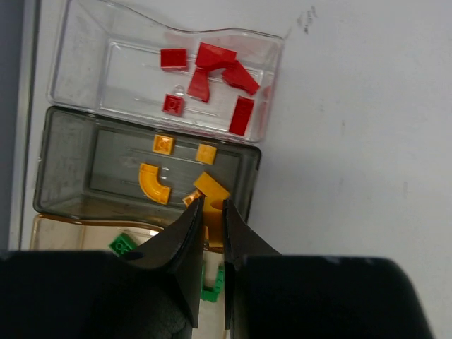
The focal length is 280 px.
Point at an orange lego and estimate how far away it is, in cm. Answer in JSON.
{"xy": [157, 192], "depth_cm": 26.0}
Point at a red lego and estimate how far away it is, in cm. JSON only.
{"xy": [244, 106], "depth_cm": 24.6}
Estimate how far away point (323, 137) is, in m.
0.266
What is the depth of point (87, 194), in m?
0.268
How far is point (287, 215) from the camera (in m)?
0.272
